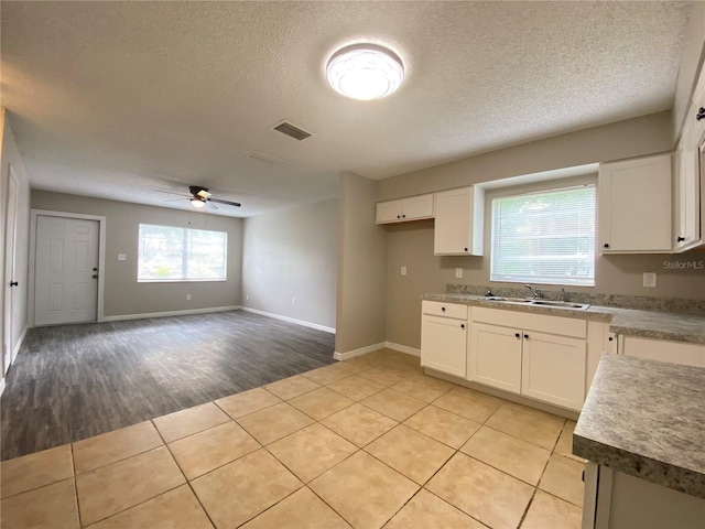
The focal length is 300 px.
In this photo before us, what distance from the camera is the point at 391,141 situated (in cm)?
296

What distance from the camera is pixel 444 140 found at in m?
2.92

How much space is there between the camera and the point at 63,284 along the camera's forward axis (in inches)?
215

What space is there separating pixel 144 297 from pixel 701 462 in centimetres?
771

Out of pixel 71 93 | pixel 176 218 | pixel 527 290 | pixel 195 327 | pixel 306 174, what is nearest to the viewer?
pixel 71 93

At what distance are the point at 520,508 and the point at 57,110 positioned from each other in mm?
4297

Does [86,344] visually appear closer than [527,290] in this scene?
No

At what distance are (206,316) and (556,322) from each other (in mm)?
6561

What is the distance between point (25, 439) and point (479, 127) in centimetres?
420

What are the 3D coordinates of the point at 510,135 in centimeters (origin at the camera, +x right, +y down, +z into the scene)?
(148, -121, 276)

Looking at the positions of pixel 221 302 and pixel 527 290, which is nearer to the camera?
pixel 527 290

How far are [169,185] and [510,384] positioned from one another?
5.46 m

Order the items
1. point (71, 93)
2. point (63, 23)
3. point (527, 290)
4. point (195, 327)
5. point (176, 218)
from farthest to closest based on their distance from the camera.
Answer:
point (176, 218) → point (195, 327) → point (527, 290) → point (71, 93) → point (63, 23)

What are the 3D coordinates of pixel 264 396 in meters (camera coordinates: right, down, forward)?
(-0.82, 1.23, 2.76)

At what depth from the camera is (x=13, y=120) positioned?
2.66 m

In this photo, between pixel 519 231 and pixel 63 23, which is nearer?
pixel 63 23

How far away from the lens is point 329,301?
5.52m

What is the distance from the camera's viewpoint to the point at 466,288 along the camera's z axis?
11.7 feet

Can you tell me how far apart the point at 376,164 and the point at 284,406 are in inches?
111

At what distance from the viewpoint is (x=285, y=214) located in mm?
6555

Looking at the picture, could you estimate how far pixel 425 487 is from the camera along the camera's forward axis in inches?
65.6

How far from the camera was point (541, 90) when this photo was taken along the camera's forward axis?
2.08m

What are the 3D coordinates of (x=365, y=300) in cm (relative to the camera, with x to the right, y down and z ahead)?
(18, 50, 413)
